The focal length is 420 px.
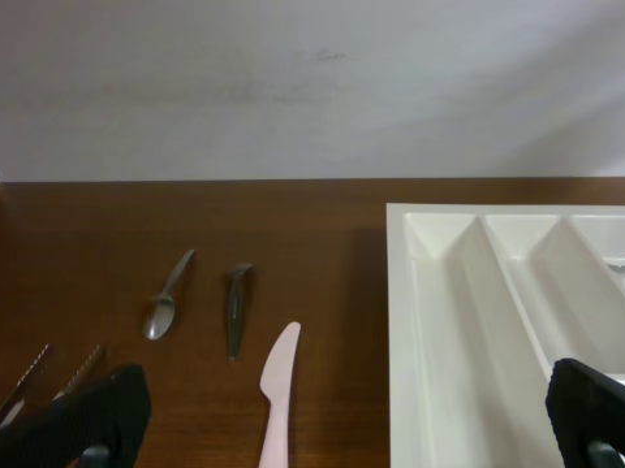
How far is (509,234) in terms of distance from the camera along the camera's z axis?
0.401 meters

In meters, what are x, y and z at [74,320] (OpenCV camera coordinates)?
(-0.204, 0.075, 0.384)

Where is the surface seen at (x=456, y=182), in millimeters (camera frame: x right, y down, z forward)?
(204, -73, 581)

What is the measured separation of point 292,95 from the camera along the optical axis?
567mm

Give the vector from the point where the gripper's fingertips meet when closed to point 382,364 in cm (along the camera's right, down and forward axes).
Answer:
(4.4, 6.4, 21.7)

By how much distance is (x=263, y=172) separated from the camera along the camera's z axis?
624 millimetres

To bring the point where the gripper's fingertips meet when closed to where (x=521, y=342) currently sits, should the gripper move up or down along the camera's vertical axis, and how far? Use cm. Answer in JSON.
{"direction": "down", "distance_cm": 3.9}

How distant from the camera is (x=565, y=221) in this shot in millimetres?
383

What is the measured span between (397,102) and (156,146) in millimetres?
342

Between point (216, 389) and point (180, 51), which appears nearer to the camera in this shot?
point (216, 389)

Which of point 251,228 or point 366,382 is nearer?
point 366,382

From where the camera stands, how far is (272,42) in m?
0.538

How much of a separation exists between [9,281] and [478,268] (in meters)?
0.458

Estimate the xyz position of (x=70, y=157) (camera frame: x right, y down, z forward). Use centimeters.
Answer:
(-34.6, -11.0, 64.1)

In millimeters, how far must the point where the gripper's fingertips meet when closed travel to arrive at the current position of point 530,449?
218

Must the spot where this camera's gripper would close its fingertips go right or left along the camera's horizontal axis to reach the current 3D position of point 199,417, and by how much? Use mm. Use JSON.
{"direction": "left", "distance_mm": 82}

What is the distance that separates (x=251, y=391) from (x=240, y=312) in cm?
8.8

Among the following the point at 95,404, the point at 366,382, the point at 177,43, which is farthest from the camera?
the point at 177,43

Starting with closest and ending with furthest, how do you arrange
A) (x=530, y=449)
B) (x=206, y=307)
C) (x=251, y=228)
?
1. (x=530, y=449)
2. (x=206, y=307)
3. (x=251, y=228)

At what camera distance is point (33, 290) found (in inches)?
16.83

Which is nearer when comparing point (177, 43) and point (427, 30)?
point (427, 30)

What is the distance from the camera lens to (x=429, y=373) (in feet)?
1.004

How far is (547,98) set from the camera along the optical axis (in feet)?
1.750

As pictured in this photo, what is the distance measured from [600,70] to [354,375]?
50.7 centimetres

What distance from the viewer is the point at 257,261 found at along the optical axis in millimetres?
445

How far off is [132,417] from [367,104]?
52.8cm

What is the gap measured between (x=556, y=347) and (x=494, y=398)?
7.9 cm
